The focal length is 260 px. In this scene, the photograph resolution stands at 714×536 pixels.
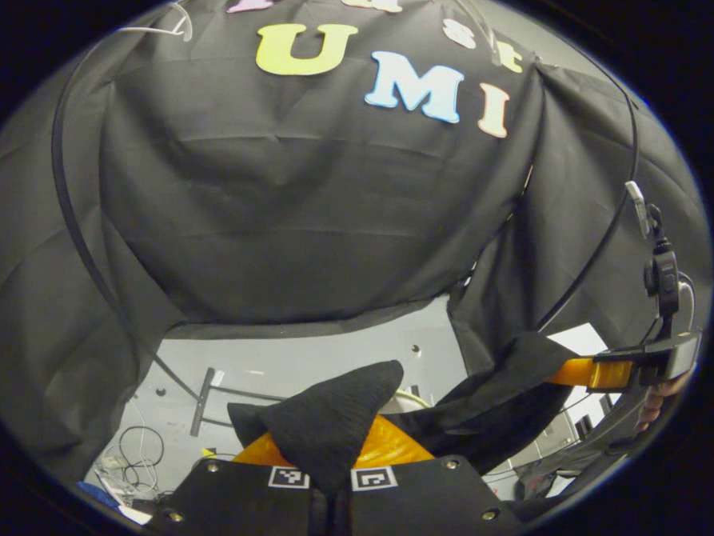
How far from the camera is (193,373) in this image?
0.792m

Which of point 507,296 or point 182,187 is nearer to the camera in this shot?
point 182,187

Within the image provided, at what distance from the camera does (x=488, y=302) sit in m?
1.191

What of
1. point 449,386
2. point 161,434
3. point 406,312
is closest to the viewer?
point 161,434

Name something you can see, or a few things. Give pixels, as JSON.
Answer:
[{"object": "black garment", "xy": [332, 418]}]

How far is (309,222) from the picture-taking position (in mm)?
851

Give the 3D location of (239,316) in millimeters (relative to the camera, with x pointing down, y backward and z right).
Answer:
(247, -1048, -529)

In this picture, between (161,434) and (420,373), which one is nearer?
(161,434)

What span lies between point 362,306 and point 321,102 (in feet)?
3.254

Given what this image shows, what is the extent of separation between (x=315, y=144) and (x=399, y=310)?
3.135 feet

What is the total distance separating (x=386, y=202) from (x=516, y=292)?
789 mm

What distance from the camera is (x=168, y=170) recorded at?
1.900 ft

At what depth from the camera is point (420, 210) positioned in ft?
3.018

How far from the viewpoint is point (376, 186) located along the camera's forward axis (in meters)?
0.826

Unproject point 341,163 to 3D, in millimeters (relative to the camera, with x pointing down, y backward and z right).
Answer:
(-377, -750, -41)

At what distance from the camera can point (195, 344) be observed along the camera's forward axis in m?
0.893

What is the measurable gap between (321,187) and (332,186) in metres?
0.034

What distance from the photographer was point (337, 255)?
0.974 metres
